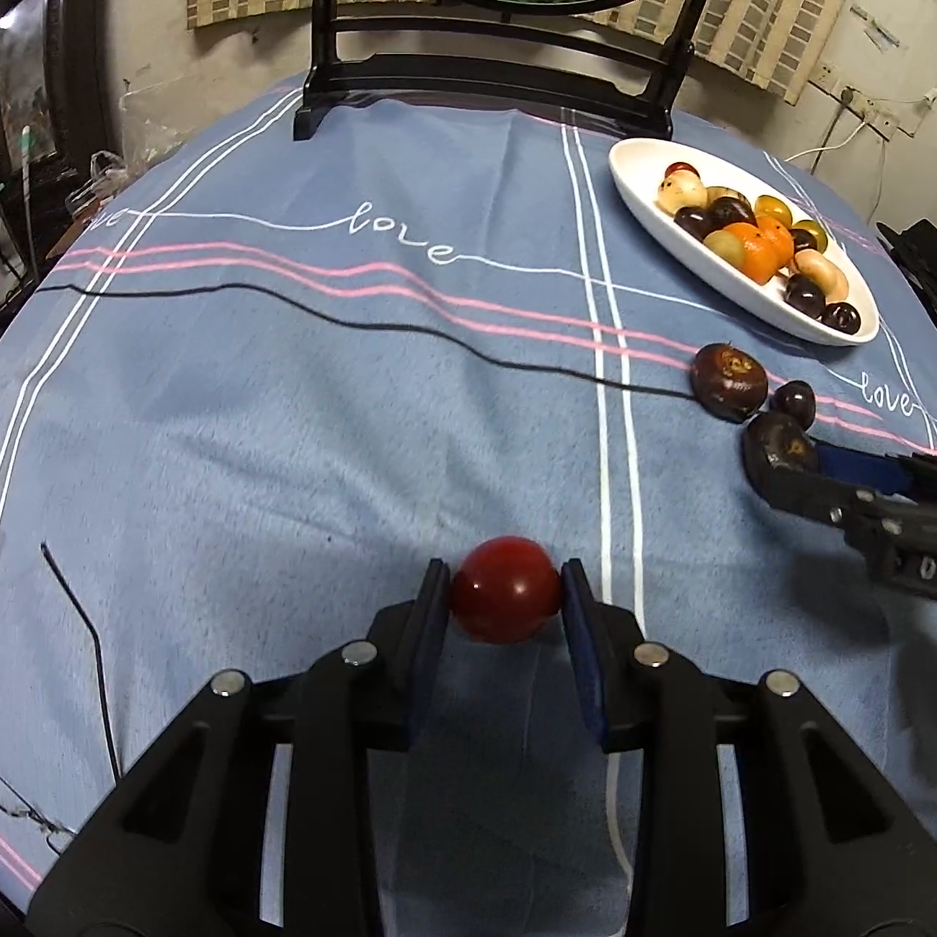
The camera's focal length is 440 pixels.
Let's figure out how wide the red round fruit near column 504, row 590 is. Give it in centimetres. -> 3.1
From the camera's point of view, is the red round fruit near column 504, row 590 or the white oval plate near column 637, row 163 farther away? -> white oval plate
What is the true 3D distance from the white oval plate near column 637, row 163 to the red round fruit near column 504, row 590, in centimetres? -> 35.3
